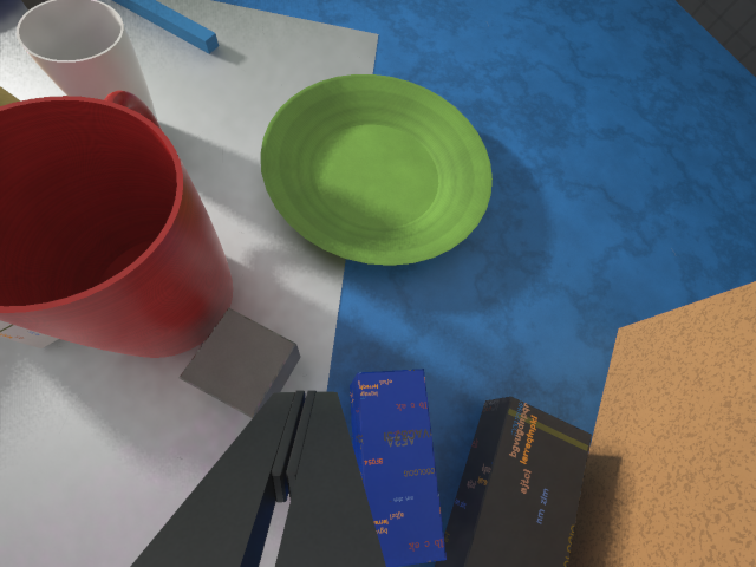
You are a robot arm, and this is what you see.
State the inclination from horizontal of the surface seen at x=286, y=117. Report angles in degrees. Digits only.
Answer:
26
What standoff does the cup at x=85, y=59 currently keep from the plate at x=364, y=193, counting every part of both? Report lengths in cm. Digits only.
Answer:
8.2
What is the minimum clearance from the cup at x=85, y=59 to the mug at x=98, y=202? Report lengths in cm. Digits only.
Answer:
3.8
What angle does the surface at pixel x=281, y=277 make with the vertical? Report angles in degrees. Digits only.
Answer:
90
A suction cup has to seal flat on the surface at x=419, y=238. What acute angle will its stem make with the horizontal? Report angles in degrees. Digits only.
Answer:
64
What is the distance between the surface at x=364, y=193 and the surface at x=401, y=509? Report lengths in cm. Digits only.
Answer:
22.2
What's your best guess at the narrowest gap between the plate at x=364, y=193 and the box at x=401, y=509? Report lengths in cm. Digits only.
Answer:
7.8
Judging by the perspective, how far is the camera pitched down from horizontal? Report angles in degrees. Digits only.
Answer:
67
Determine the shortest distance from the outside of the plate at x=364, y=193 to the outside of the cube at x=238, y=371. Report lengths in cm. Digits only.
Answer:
6.9
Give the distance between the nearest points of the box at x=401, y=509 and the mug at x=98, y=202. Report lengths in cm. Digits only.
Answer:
9.2
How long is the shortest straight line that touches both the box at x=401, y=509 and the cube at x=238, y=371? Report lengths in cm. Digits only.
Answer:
3.8
